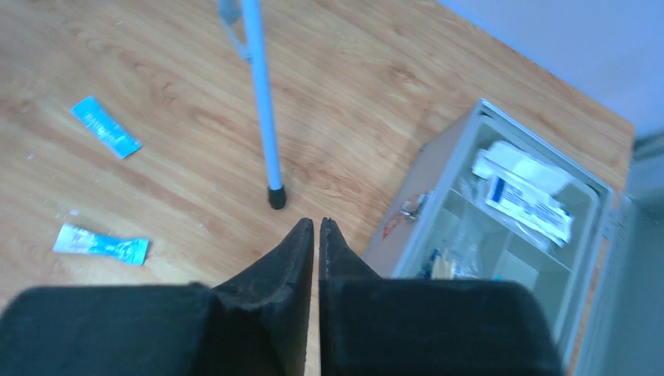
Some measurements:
Q: In this picture, how far from the camera is the medicine kit at 517,227?
A: Roughly 30.4cm.
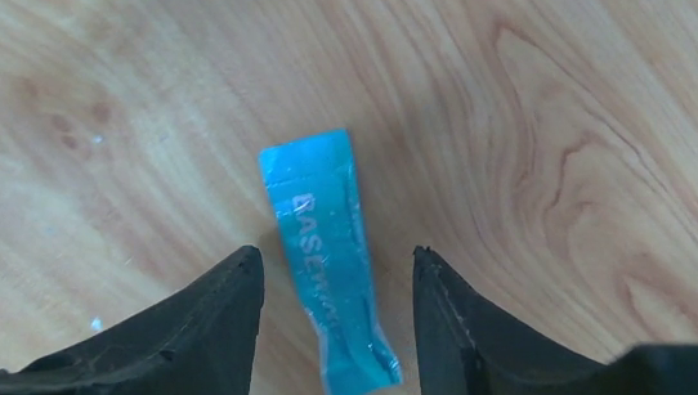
Q: In this picture, how far from the camera is the teal packet at 325,260?
A: Roughly 15.1cm.
